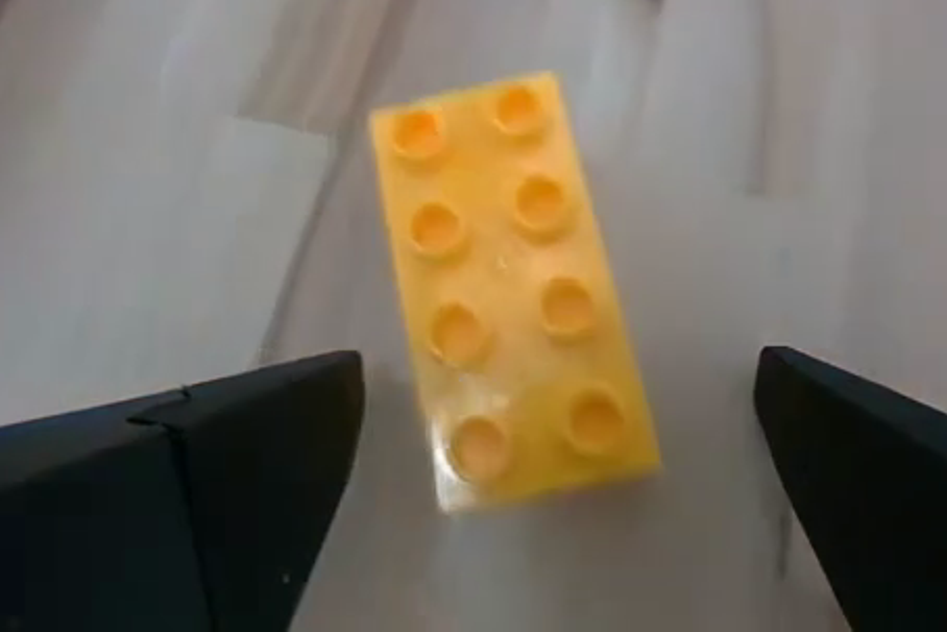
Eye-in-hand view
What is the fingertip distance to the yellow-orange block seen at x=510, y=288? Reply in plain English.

The gap between the jaw tips and the yellow-orange block seen at x=510, y=288 is about 0.02 metres.

